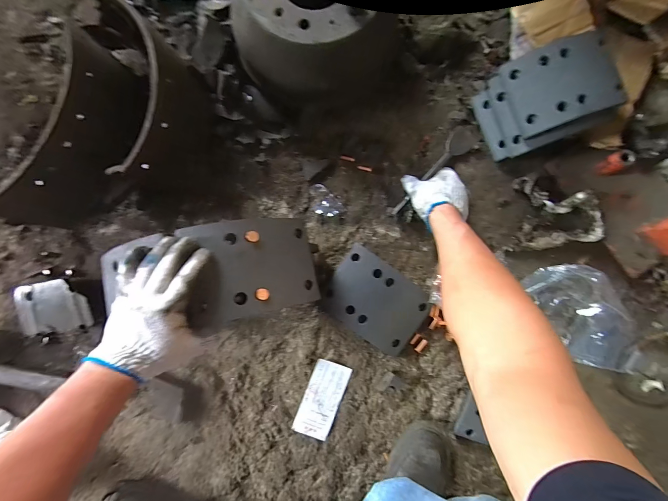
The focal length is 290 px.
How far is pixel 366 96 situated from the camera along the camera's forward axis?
0.593 metres

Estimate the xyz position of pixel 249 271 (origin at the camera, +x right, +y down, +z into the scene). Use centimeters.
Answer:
(-11.4, 2.9, 39.0)

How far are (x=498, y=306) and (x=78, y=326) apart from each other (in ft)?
2.209

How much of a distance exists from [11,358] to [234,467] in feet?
1.496

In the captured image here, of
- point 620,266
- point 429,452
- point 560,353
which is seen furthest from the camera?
point 620,266

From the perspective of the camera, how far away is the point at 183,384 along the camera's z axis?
1.726 ft

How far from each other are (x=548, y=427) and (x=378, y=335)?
1.030 ft

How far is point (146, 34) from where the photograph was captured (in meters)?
0.431

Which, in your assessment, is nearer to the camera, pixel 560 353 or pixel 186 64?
pixel 560 353

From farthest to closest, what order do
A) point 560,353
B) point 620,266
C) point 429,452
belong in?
1. point 620,266
2. point 429,452
3. point 560,353

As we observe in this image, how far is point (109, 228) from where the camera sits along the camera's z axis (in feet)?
1.812

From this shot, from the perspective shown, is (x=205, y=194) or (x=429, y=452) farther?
(x=205, y=194)

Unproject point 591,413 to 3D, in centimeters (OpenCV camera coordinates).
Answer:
(19.5, 12.4, 22.1)

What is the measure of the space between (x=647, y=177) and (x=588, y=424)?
640 mm

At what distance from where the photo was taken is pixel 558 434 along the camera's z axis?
8.16 inches

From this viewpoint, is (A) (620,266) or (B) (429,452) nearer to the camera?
(B) (429,452)

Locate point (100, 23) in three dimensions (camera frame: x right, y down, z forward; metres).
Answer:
(-0.401, -0.390, 0.501)

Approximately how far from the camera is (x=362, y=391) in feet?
1.754

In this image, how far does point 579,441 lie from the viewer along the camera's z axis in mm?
201

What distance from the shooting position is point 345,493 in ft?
1.727

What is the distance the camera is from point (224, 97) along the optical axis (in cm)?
54.5

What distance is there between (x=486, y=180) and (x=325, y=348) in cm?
45.1

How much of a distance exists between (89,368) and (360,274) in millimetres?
379
